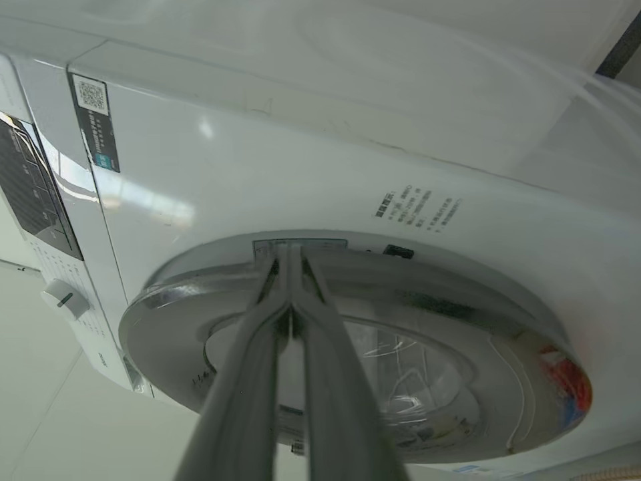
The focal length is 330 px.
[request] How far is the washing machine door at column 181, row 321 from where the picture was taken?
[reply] The washing machine door at column 181, row 321 has a depth from the camera of 278 mm.
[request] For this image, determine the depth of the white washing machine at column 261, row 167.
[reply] From the lens, the white washing machine at column 261, row 167 is about 202 mm away.
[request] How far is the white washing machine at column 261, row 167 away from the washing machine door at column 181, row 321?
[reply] The distance separating the white washing machine at column 261, row 167 and the washing machine door at column 181, row 321 is roughly 162 mm.
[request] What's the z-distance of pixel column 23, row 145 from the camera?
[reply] From the lens, pixel column 23, row 145 is about 213 mm away.
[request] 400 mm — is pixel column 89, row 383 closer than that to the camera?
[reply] No.
